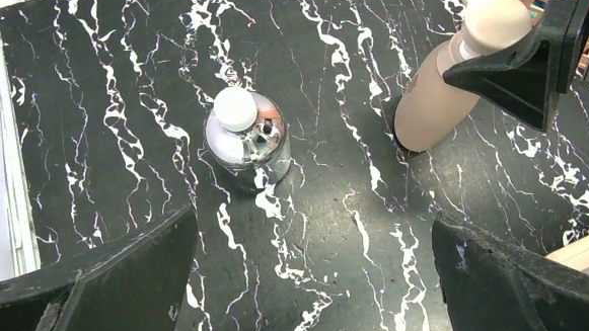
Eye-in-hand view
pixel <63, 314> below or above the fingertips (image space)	Below.
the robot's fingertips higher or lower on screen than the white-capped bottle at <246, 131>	Lower.
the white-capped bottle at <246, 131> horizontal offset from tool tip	Left by 2.2 inches.
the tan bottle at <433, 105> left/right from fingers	Right by 4.2 inches.
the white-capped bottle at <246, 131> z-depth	12.7 inches.
